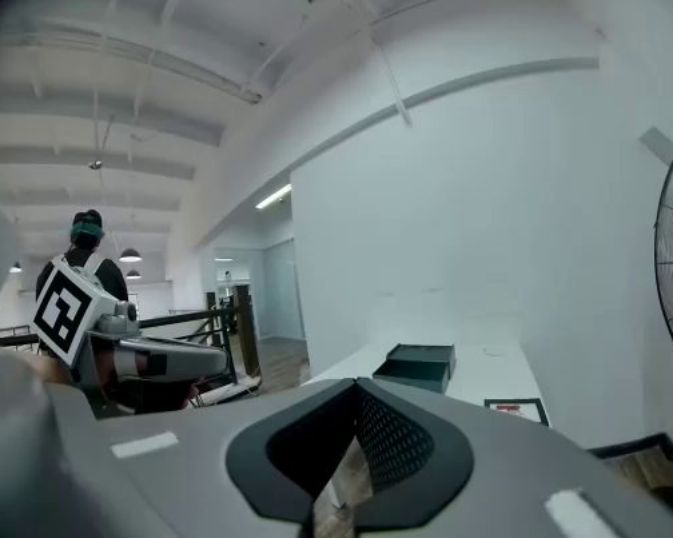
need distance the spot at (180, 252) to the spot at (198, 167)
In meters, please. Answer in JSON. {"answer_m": 1.92}
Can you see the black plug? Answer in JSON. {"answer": false}
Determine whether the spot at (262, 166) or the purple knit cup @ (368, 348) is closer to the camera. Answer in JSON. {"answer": null}
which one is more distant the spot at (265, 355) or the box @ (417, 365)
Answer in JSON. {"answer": "spot at (265, 355)"}
